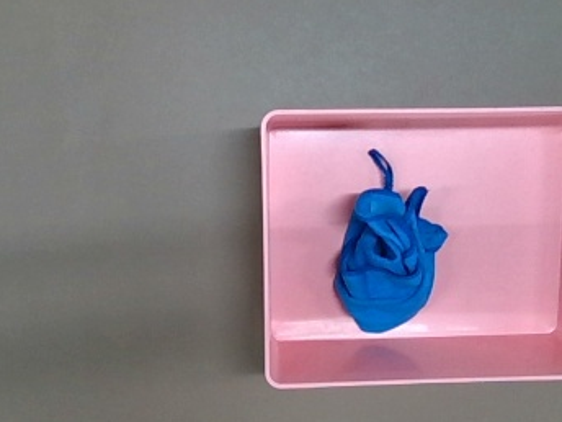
1. the depth at point (141,85)? Use mm. Answer in a sentence.
The depth is 611 millimetres.
2. Depth to point (44,80), please. Use mm. Answer in a sentence.
It's roughly 604 millimetres from the lens.
3. How far does point (206,305) lie from the point of view of this shot? Use mm. Tell me briefly.
641 millimetres, roughly.
4. Compute the norm of the vector from point (487,339) to point (141,85). Use mm. Tell me briefly.
Somewhere around 433 millimetres.
